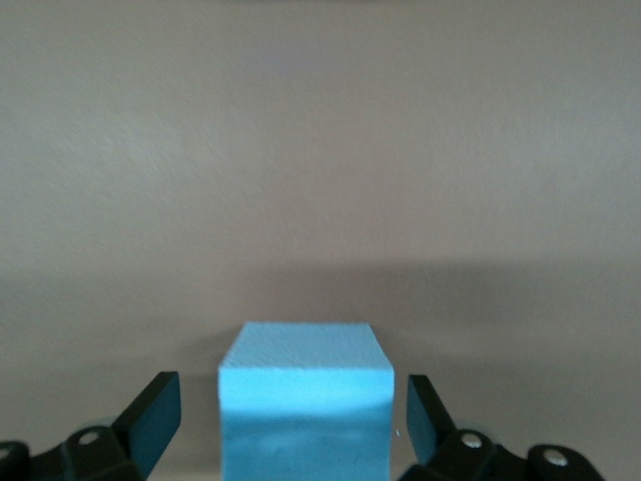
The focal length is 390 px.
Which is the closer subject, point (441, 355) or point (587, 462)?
point (587, 462)

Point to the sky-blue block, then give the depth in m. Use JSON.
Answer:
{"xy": [303, 401], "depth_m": 0.130}

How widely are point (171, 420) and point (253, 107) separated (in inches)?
5.35

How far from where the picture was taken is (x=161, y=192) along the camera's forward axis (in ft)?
0.592

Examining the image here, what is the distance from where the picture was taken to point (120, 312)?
0.183m

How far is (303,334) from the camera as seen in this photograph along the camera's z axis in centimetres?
17.0

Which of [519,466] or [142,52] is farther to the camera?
[142,52]

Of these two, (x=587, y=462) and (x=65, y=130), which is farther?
(x=65, y=130)

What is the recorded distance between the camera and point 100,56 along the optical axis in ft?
0.578

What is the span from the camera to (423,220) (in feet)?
0.610

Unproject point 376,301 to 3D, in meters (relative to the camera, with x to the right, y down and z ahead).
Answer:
(0.026, 0.028, 0.187)

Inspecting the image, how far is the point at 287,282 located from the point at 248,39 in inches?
4.50

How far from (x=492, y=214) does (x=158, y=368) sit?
6.97 inches

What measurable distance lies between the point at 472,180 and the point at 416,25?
3.06 inches

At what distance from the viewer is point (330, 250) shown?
0.185 metres

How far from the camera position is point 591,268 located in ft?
0.625

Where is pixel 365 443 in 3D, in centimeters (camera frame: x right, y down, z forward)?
(1.4, 6.9, 13.1)

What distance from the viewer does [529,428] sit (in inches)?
7.63
